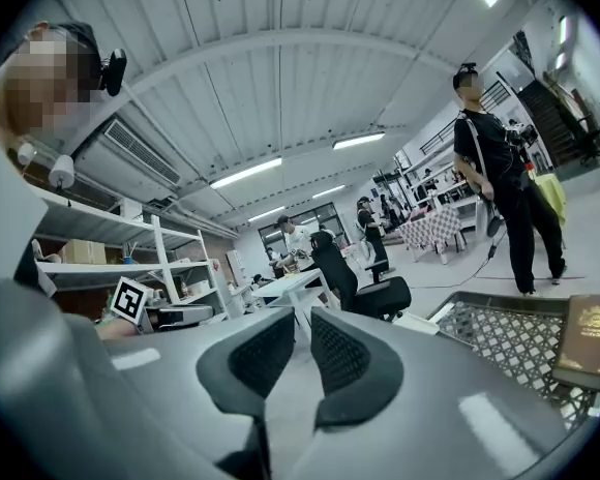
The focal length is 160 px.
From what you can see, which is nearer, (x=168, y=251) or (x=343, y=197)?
(x=168, y=251)

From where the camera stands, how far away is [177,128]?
1.300 m

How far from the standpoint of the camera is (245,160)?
248.3cm

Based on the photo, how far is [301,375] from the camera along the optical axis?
1.260 meters

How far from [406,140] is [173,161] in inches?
205.80

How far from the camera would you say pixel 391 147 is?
3574 mm

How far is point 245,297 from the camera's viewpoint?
143.85 inches

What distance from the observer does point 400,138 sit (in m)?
3.177

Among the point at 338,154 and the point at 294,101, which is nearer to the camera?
the point at 294,101

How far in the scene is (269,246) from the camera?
4.745 m

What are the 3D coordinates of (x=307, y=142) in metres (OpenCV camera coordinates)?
(0.141, -1.834, 2.609)

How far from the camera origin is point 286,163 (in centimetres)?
305.5

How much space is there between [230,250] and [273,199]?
2.162 metres

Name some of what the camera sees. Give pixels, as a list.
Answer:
- lattice table (505, 340)
- book (590, 340)

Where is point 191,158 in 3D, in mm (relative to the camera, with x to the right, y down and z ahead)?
(-1607, -1178, 1865)

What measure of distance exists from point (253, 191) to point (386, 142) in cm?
370.5

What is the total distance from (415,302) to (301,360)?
4.673 feet

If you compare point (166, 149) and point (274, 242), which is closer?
point (166, 149)
